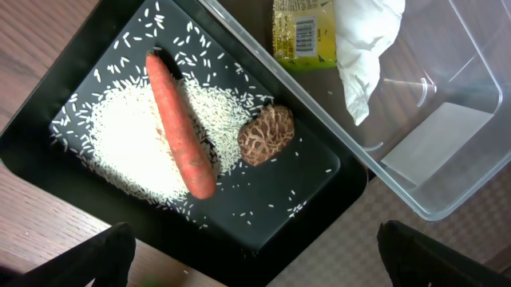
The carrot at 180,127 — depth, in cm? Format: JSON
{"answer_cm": 22.0}
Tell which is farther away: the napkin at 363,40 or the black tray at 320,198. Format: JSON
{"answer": "black tray"}
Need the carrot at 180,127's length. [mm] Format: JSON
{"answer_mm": 133}
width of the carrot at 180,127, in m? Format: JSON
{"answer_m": 0.024}
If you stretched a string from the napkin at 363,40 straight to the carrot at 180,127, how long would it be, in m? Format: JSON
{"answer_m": 0.176}
